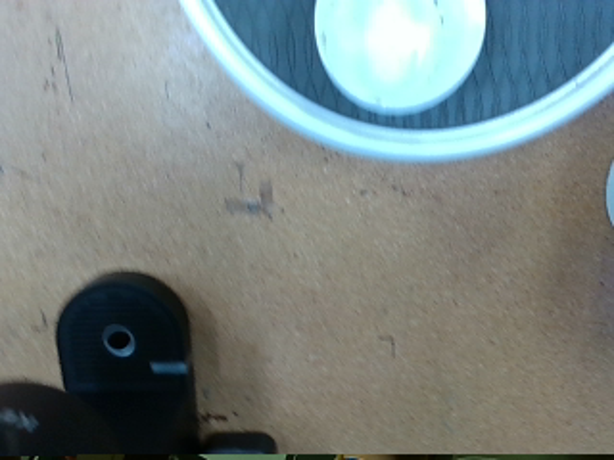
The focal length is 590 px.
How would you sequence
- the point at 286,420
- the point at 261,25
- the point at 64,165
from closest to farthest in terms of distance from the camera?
1. the point at 261,25
2. the point at 64,165
3. the point at 286,420

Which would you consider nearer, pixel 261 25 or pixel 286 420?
pixel 261 25

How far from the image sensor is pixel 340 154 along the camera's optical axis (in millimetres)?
525

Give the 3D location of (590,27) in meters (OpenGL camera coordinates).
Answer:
(0.150, 0.111, -0.325)

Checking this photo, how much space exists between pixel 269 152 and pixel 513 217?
229 millimetres

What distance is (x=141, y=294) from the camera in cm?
53.5

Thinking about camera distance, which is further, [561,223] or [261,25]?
[561,223]

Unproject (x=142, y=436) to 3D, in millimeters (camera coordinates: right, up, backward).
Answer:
(-146, -173, -496)

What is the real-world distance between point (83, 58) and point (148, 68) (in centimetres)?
5.6

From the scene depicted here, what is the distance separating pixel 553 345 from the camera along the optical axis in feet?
1.871

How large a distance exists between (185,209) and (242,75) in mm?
240

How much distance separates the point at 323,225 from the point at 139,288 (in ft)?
0.580

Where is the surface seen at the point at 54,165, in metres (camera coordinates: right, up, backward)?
(-0.237, 0.058, -0.535)

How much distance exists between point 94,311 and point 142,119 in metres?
0.180

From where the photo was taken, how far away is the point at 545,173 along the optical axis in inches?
20.67

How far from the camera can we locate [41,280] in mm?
566

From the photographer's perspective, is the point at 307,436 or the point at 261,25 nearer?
the point at 261,25

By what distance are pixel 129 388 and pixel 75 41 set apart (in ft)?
1.043

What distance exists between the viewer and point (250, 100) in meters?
0.514

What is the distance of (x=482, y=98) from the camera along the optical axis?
336 mm

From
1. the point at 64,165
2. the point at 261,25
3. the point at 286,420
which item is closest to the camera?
the point at 261,25

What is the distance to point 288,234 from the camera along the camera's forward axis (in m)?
0.547

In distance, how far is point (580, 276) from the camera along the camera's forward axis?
55.1cm
